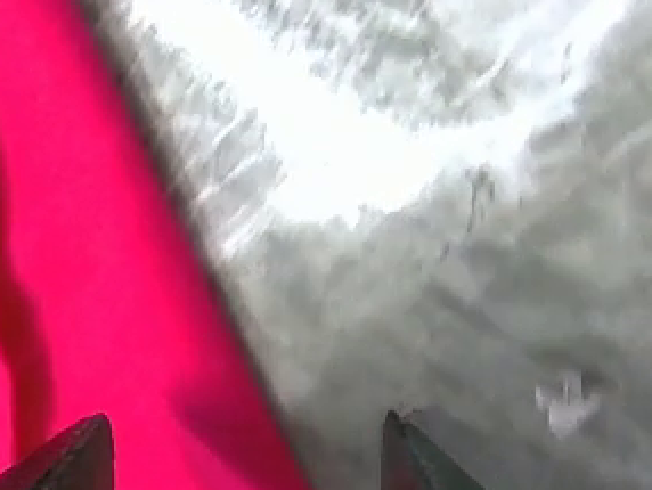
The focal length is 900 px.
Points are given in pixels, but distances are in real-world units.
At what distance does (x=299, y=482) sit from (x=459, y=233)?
56 mm

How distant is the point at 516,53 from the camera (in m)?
0.12

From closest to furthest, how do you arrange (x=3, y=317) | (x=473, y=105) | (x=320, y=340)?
(x=473, y=105)
(x=320, y=340)
(x=3, y=317)

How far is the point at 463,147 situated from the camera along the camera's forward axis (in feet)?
0.43

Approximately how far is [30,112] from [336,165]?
0.06m

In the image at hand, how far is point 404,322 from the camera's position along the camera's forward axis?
0.467ft

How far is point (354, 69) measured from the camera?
0.442 ft

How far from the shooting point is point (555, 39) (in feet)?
0.40

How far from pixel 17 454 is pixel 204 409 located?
0.176 ft

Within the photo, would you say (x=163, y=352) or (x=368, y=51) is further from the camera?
(x=163, y=352)

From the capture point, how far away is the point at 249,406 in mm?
158

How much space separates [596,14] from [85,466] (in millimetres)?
91

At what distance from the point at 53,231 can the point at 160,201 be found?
2.4 cm

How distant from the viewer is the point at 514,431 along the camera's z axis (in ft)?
0.46

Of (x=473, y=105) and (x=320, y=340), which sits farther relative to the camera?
(x=320, y=340)

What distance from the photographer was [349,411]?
0.15 metres

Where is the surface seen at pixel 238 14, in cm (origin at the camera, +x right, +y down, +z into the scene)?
(-1.4, -3.5, 14.0)

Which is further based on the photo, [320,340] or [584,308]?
[320,340]

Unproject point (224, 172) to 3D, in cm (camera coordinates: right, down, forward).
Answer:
(-1.7, -1.2, 14.9)

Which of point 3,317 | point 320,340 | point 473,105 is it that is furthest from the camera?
point 3,317

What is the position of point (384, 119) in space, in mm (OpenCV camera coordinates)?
(8, -18, 135)

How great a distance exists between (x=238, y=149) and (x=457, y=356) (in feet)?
0.16

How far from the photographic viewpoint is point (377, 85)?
0.13 m
